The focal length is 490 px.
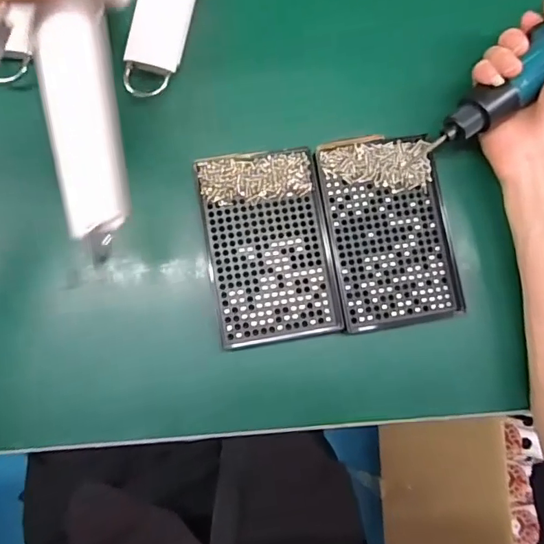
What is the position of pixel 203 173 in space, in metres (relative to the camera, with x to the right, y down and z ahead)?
(-0.050, -0.073, 0.355)

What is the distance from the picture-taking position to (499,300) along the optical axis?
1.241ft

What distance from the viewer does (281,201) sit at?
362 millimetres

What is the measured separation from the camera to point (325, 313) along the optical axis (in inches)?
14.13

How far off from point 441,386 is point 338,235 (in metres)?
0.163

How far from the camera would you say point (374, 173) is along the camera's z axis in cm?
36.3

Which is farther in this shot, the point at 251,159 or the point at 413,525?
the point at 413,525

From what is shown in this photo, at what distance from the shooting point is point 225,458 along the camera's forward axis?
46.8 centimetres

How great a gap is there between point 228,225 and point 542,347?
23.7 centimetres

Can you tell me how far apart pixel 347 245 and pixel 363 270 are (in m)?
0.022

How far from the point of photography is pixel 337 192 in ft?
1.199

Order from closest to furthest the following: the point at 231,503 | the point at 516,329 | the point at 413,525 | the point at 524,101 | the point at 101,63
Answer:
1. the point at 101,63
2. the point at 524,101
3. the point at 516,329
4. the point at 231,503
5. the point at 413,525

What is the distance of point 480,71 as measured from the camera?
338 millimetres

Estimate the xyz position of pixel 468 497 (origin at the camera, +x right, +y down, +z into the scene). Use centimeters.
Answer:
(30.9, 35.2, 80.2)

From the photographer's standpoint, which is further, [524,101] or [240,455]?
[240,455]

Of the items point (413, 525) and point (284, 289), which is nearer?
point (284, 289)

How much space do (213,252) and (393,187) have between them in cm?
14.2

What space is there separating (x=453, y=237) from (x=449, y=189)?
0.126ft

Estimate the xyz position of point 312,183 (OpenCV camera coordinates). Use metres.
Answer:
(0.030, -0.066, 0.360)

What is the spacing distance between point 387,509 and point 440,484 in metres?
0.116

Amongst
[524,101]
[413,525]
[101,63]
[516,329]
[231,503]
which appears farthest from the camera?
[413,525]

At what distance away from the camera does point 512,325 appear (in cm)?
37.3

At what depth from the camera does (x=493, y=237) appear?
37.6 centimetres
